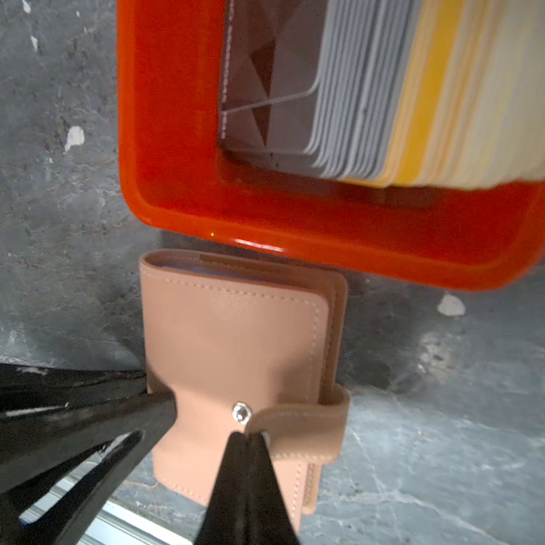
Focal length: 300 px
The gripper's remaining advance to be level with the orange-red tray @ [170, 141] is 36 millimeters.
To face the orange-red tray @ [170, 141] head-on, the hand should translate 21 millimeters to the left and 80 millimeters up.
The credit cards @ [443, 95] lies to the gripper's right.
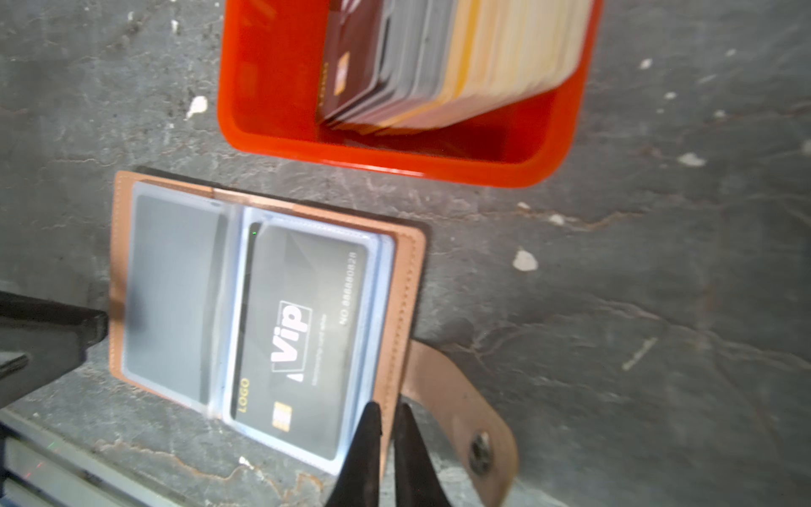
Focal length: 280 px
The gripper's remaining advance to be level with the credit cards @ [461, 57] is 16 millimeters.
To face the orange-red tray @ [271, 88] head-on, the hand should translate 37 millimeters to the left and 91 millimeters up.
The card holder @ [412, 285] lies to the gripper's right.
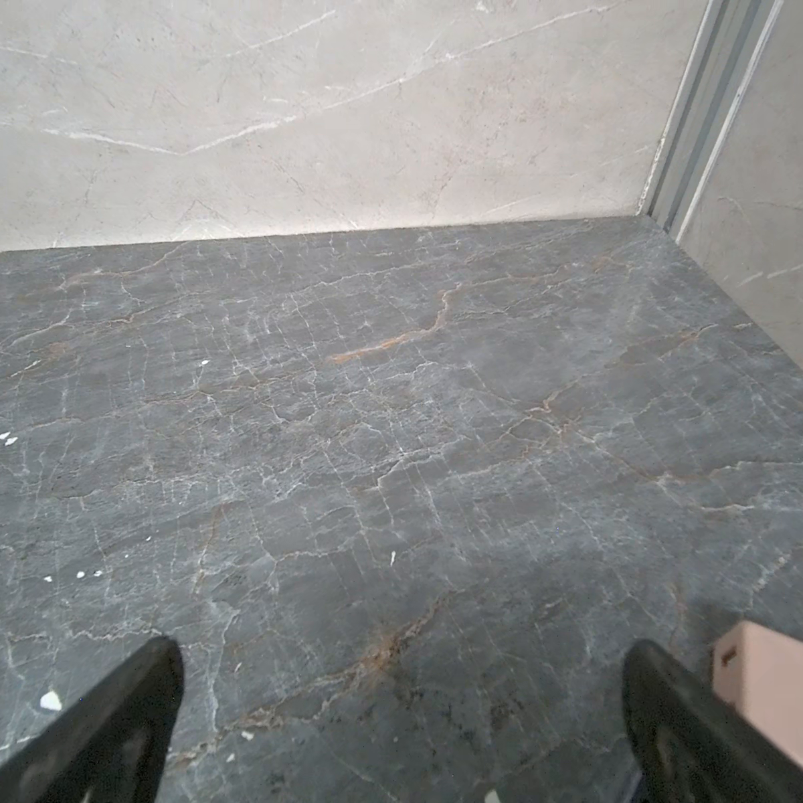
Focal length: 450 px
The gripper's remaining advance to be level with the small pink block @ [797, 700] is 21 millimeters.
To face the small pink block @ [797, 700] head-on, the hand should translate 121 millimeters to the right and 50 millimeters down.
